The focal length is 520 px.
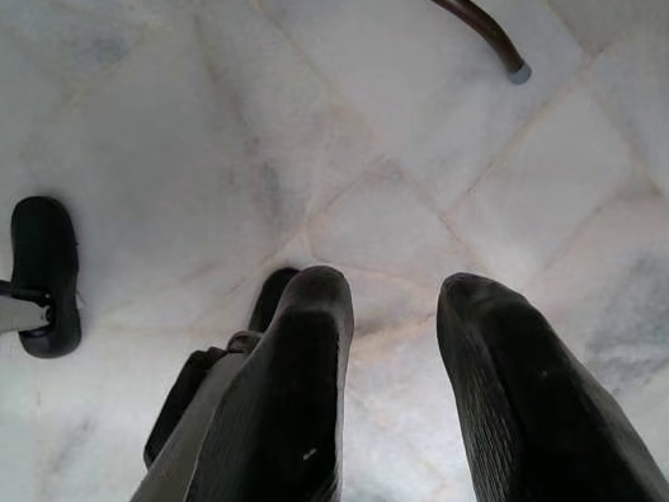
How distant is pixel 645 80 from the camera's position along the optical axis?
2.258 feet

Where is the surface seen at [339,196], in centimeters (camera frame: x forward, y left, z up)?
(66.7, -0.7, 7.1)

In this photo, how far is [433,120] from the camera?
670 mm

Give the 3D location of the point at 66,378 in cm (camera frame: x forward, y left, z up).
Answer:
(65.9, 34.1, -16.2)

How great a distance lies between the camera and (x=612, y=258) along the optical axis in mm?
694

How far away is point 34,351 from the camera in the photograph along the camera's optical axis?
61.8 cm

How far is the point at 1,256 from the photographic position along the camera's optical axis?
2.129ft

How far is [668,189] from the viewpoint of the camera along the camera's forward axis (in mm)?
696

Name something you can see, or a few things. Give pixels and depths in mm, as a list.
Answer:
- curved table leg [452,9]: 565 mm

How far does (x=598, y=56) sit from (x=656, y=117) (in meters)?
0.117

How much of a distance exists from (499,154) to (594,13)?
232 millimetres

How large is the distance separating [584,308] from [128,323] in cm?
60.5

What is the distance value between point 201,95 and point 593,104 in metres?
0.520

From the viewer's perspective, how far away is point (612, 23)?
683mm

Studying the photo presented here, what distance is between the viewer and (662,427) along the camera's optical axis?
710 mm
